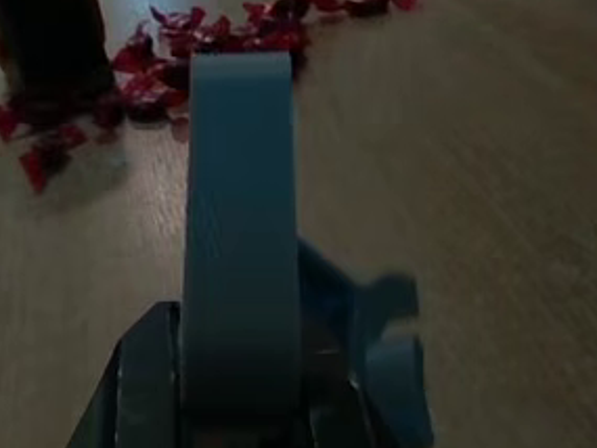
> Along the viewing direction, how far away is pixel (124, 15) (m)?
0.576 metres
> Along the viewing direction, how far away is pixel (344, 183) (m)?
0.368 metres
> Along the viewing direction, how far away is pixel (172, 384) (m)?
0.086 metres
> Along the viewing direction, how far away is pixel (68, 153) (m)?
0.429 metres
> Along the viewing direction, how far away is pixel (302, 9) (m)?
0.513 metres
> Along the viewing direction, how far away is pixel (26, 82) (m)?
0.477 metres
